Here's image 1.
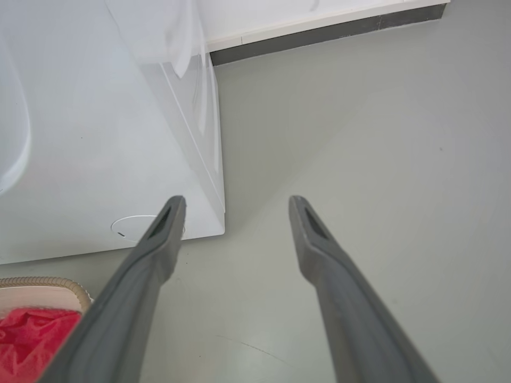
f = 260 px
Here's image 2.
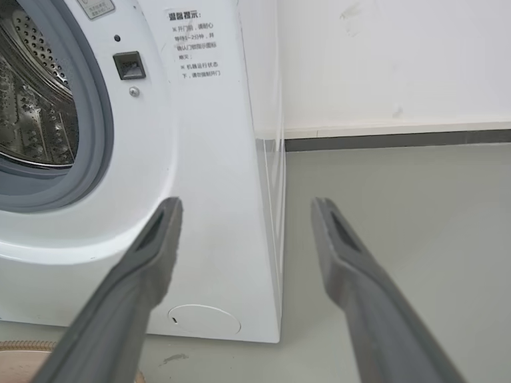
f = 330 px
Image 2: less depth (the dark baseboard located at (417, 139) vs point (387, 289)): point (387, 289)
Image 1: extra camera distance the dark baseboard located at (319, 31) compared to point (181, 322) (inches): 13.5
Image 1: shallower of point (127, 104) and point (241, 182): point (127, 104)
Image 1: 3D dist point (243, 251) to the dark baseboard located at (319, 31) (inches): 26.4
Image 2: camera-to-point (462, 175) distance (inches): 32.9
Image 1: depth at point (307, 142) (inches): 23.5
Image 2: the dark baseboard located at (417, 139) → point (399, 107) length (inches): 4.8
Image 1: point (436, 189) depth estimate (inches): 19.6
